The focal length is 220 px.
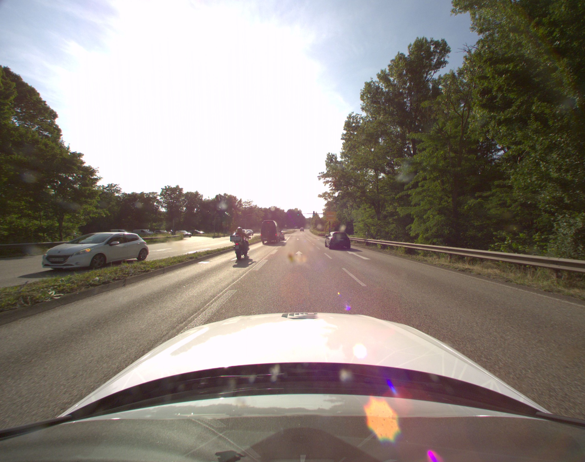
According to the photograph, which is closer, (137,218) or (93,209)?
(93,209)

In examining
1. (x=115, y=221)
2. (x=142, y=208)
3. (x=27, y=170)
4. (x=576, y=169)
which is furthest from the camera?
(x=115, y=221)

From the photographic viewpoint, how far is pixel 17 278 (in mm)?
6802

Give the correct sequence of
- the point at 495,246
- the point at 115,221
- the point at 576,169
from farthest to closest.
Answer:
the point at 115,221
the point at 495,246
the point at 576,169

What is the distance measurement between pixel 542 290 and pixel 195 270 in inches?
421

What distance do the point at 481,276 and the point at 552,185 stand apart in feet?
13.0

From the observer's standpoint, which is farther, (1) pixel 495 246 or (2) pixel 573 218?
(1) pixel 495 246

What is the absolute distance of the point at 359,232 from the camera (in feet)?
107

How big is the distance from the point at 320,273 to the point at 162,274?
5.84m

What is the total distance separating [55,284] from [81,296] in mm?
860

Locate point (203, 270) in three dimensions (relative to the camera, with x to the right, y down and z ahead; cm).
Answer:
(-374, 162, 878)

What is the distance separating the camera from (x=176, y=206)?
69.3m

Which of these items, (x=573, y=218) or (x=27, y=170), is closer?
(x=573, y=218)

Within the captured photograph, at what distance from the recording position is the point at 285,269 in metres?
8.83

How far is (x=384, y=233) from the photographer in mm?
27273

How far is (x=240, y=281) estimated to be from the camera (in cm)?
672

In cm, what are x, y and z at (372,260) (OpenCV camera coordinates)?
(386, 152, 1105)

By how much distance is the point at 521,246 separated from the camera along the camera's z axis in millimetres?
9644

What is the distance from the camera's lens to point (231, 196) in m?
79.6

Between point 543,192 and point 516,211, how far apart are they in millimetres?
4992

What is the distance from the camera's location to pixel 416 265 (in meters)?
9.24

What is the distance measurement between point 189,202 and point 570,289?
77.7 metres

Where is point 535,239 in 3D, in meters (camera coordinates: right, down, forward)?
(9.72, 0.39, 8.90)
